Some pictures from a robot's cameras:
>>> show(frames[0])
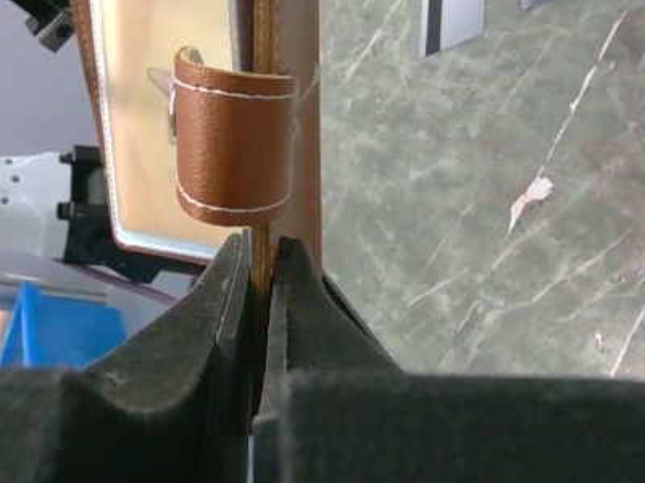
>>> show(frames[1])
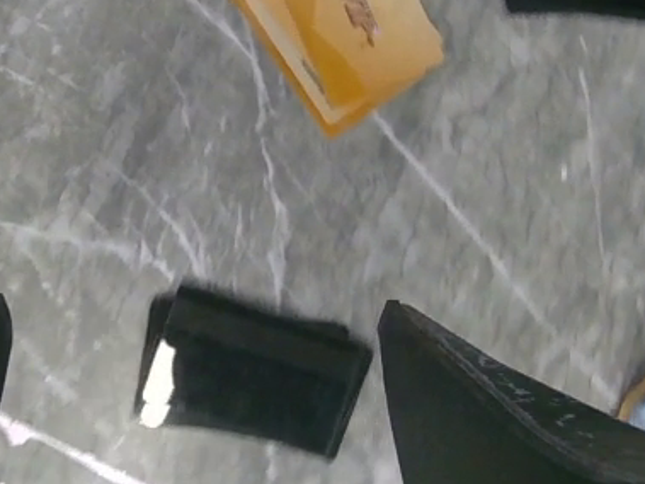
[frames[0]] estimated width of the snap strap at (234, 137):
19 mm
